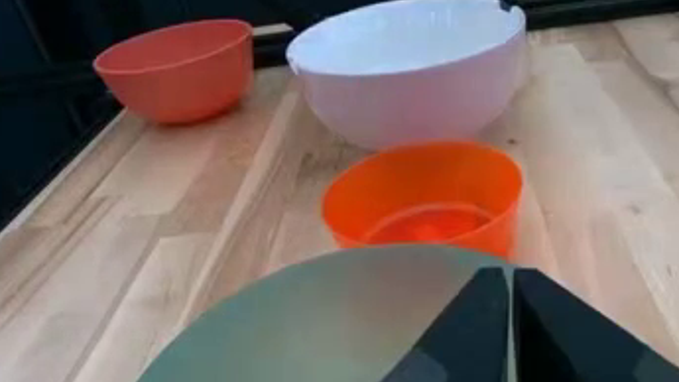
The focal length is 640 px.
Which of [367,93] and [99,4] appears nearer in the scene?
[367,93]

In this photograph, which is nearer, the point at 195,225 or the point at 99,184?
the point at 195,225

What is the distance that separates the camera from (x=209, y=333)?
274 mm

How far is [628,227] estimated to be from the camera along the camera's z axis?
14.45 inches

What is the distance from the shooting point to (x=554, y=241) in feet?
1.22

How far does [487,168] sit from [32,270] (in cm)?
31.8

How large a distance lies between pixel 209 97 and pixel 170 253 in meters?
0.21

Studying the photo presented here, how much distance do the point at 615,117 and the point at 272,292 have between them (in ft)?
1.12

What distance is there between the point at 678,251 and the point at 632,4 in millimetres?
454

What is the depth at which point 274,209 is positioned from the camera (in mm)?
477

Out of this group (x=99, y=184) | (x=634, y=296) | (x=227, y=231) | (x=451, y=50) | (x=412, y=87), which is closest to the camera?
(x=634, y=296)

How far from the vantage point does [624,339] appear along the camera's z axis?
0.237 feet

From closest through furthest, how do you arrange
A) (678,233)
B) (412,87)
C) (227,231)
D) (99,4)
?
(678,233), (412,87), (227,231), (99,4)

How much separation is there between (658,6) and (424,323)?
584 mm

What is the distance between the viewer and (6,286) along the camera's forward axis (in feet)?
1.52

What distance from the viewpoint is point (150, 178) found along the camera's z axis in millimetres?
568

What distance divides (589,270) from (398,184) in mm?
144

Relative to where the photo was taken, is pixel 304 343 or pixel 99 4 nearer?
pixel 304 343

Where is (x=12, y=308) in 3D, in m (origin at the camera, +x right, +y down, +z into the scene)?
(-0.203, 0.074, 0.441)

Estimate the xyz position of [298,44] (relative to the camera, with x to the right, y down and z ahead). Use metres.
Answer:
(-0.030, -0.115, 0.509)

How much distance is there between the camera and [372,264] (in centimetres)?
28.7

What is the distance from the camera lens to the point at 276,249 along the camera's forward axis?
43.3 cm

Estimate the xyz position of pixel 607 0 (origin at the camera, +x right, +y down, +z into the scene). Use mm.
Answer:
(309, -221, 696)
